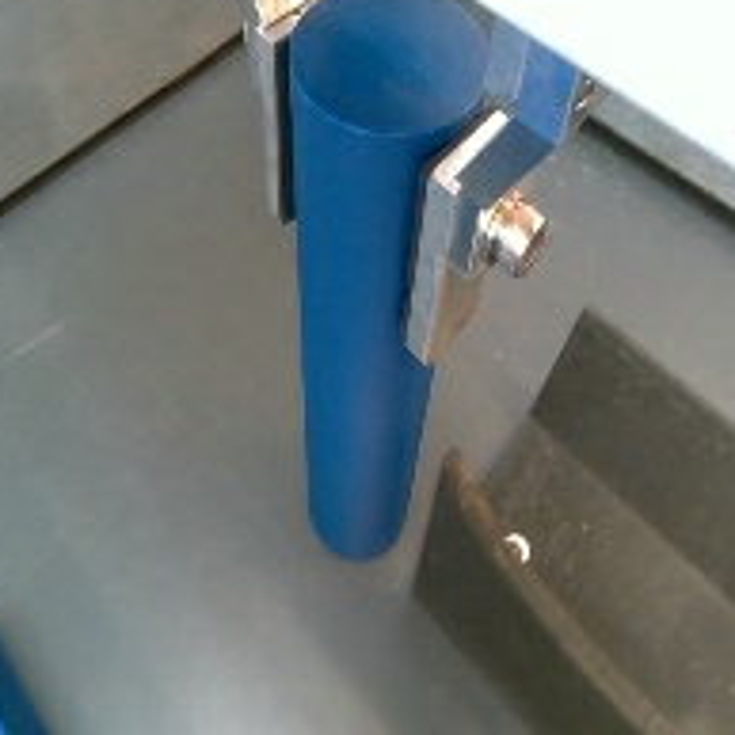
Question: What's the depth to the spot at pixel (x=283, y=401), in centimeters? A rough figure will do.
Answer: 26 centimeters

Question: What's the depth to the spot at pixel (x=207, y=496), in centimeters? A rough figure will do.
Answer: 24 centimeters

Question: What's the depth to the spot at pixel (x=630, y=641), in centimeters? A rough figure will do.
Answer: 22 centimeters

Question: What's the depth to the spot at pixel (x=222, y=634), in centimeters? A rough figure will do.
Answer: 21 centimeters

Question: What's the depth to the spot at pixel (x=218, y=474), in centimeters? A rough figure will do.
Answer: 24 centimeters

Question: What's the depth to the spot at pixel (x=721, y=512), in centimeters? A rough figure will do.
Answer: 22 centimeters

